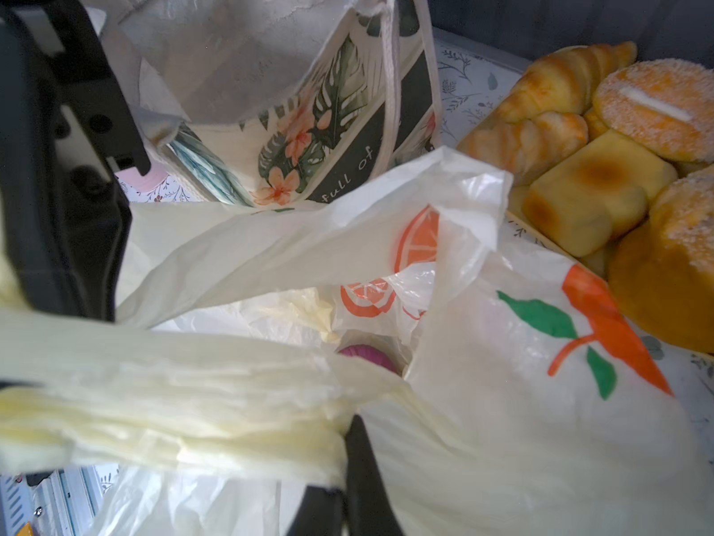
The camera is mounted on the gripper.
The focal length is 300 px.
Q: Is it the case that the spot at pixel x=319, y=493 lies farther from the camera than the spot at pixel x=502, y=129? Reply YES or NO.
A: NO
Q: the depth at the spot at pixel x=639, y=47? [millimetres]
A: 333 mm
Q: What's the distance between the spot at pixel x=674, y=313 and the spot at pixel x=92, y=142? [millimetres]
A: 357 mm
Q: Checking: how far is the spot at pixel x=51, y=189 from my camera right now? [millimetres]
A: 71 mm
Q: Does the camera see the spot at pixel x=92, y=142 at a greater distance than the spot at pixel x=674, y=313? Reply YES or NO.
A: NO
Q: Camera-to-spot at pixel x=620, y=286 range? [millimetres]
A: 262 mm
